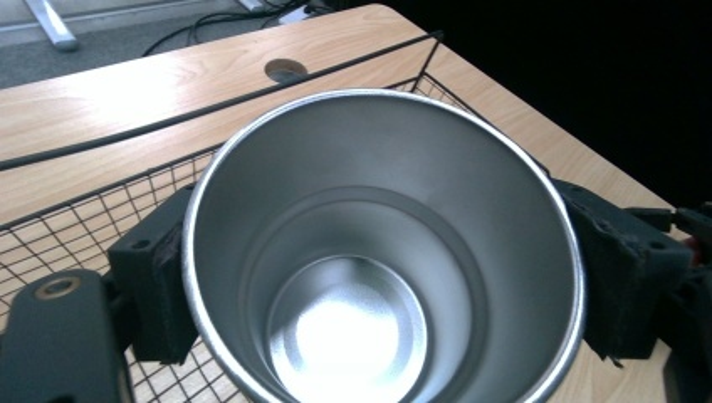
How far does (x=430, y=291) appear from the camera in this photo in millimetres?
107

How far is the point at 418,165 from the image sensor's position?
0.311 ft

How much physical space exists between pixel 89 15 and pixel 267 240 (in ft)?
6.108

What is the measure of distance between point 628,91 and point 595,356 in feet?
1.741

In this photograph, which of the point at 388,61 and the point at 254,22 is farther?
the point at 254,22

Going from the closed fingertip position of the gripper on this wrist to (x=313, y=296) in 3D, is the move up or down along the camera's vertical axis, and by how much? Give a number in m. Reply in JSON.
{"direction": "down", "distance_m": 0.027}

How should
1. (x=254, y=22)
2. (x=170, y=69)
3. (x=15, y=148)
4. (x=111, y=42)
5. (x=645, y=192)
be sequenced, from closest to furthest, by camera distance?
(x=15, y=148) < (x=170, y=69) < (x=645, y=192) < (x=111, y=42) < (x=254, y=22)

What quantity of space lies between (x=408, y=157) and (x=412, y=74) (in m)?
0.406

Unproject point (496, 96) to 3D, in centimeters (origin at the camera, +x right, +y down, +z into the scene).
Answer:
(18.6, -14.0, 48.3)

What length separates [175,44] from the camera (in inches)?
60.20

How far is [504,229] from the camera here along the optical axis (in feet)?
0.278

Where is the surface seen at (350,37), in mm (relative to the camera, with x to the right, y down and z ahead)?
(-8, -223, 494)

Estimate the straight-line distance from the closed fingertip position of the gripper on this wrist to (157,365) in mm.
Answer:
193

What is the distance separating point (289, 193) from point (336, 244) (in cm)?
2.7

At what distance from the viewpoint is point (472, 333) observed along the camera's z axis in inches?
3.58

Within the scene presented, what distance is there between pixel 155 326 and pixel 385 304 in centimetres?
6.7

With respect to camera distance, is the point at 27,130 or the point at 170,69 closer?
the point at 27,130

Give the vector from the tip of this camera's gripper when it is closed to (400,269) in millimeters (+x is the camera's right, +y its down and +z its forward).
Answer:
(4, 19, 4)

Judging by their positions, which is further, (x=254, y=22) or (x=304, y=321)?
(x=254, y=22)

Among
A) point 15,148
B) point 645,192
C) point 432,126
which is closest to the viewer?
point 432,126

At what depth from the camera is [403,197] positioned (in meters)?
0.102

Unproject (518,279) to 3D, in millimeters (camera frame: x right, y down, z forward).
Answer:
(36, 17, 81)

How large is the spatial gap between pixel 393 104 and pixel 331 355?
70 millimetres

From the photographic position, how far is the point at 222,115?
356mm

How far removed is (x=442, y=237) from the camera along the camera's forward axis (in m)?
0.101

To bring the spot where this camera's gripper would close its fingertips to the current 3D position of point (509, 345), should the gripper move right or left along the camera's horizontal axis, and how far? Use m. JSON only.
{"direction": "right", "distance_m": 0.022}

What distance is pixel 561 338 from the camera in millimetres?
61
